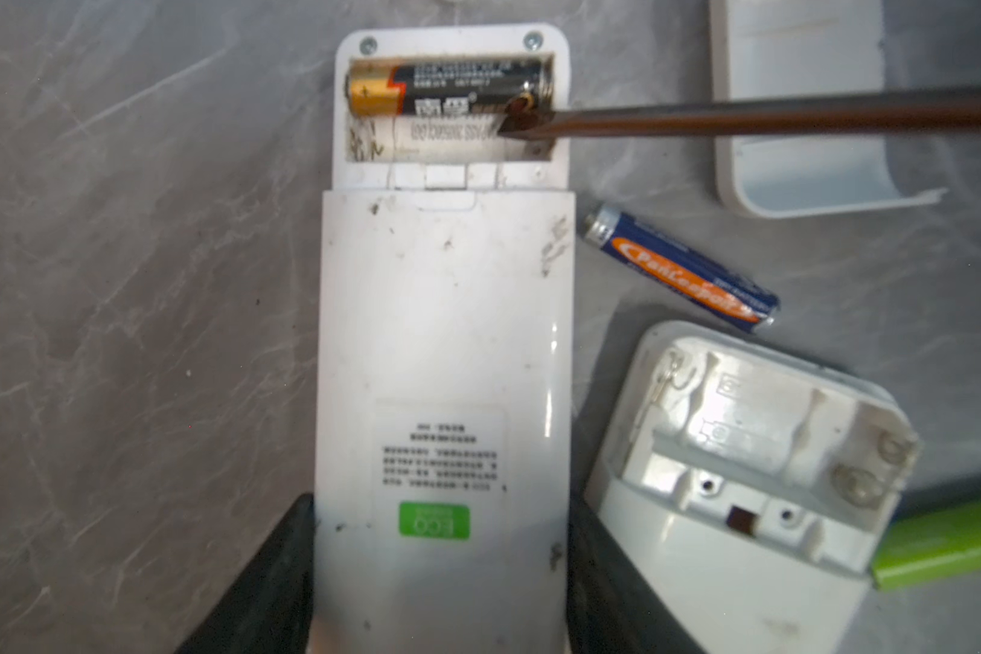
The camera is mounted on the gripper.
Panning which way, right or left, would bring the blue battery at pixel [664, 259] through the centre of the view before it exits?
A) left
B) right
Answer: B) right
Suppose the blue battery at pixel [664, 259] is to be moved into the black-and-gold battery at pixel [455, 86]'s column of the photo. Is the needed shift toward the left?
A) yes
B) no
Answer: A) yes
